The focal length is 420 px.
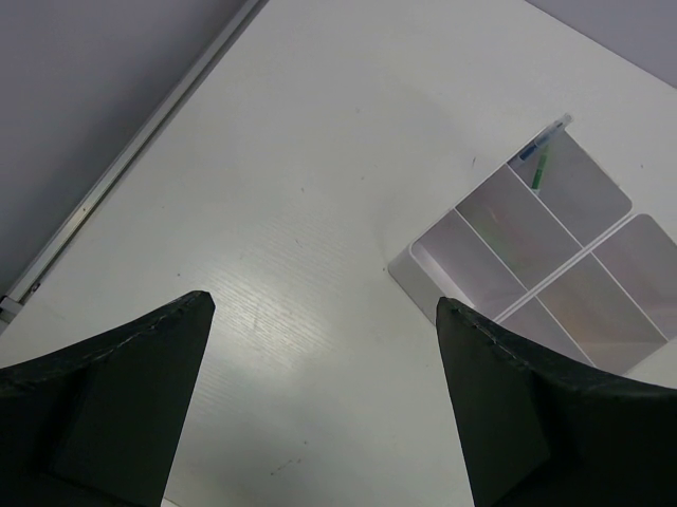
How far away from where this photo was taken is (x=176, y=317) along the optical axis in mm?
120

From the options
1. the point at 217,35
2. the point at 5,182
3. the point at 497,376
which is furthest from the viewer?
the point at 217,35

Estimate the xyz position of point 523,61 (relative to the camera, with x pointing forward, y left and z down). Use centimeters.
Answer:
(51.6, -23.1, -24.6)

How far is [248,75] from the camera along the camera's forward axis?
1.462 feet

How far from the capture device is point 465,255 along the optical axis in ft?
1.216

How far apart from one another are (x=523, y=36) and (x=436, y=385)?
45.0 centimetres

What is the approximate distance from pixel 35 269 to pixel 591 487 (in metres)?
0.446

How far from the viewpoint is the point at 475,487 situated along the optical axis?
0.106 m

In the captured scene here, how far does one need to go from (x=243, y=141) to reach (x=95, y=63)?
0.463 feet

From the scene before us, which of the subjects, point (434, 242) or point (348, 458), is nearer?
point (348, 458)

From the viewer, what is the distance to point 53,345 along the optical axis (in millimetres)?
350

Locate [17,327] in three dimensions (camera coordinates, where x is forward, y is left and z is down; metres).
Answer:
(0.349, 0.273, 0.060)

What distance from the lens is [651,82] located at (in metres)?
0.544

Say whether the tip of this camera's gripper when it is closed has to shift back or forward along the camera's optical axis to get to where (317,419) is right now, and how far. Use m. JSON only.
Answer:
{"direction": "forward", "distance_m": 0.221}

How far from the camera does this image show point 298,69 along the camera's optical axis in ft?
1.503

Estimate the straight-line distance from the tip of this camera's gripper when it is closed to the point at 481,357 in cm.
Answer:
6.4

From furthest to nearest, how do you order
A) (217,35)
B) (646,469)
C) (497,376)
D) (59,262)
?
(217,35)
(59,262)
(497,376)
(646,469)

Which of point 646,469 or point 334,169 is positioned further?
point 334,169

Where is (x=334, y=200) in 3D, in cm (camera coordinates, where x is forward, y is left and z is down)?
(42.5, 0.4, -5.9)

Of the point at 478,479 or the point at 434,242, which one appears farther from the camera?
the point at 434,242

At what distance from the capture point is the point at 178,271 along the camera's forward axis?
0.382 m

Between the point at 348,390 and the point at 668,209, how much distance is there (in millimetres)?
442

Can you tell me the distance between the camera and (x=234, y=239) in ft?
1.308

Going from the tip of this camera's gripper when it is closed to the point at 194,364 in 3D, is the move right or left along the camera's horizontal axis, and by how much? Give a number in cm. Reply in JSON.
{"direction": "left", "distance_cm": 4.1}

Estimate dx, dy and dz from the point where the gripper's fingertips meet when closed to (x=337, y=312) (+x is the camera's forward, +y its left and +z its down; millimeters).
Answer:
(248, -5, 36)

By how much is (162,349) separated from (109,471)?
0.032 m

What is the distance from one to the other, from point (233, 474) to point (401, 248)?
0.258m
